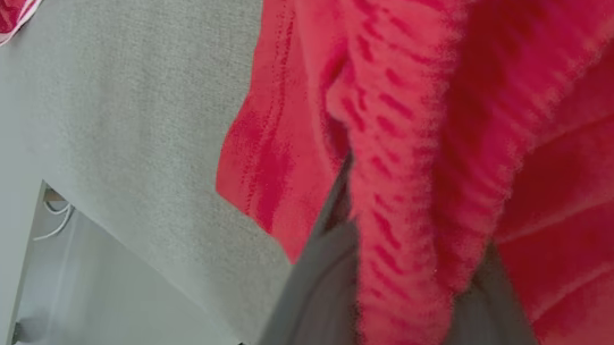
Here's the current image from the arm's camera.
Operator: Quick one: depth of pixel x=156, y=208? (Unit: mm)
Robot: 342
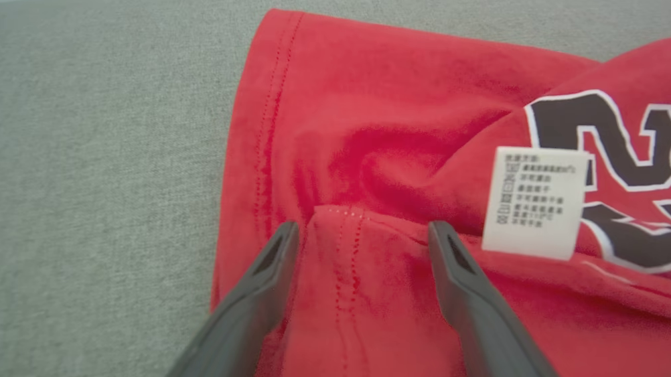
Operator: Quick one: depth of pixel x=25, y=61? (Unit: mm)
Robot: 178
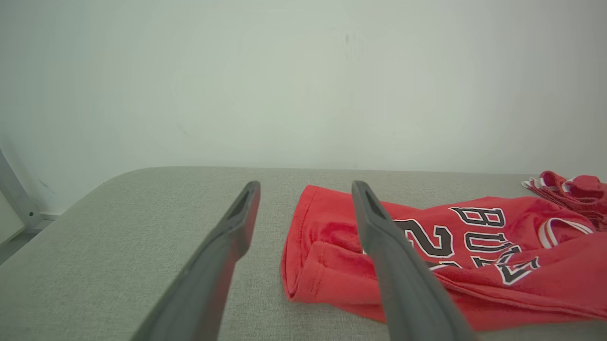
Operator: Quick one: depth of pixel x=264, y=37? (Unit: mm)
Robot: 487
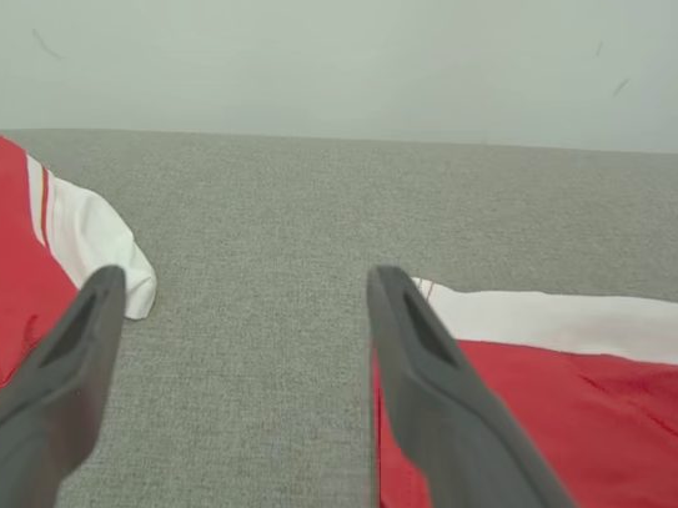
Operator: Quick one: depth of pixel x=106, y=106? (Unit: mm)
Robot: 583
